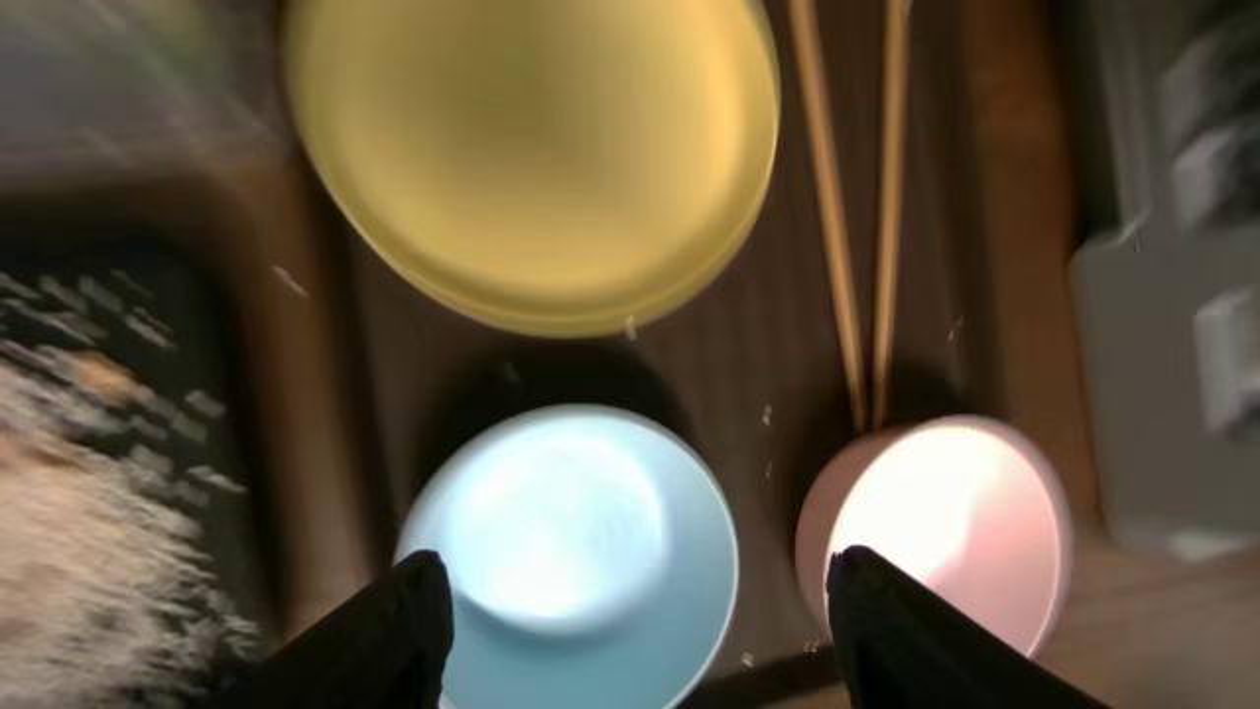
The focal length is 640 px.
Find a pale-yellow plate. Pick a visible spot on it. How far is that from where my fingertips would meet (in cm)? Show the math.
Where the fingertips would meet: pixel (628, 582), depth ≈ 9.5 cm
Pale-yellow plate: pixel (540, 134), depth ≈ 26.5 cm
Ahead = object depth - fingertip depth = 26.5 - 9.5 = 17.0 cm
Right of the fingertips ≈ -3.8 cm
Down from the fingertips ≈ -12.6 cm
Distance = √(ahead² + right² + down²) = √(17.0² + (-3.8)² + (-12.6)²) = 21.5 cm
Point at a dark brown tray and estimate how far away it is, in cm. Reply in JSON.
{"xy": [729, 371], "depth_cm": 28.9}
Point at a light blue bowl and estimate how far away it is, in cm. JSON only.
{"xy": [571, 515], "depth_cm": 26.1}
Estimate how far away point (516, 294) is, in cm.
25.9
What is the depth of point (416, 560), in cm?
8.8
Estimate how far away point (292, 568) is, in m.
0.24
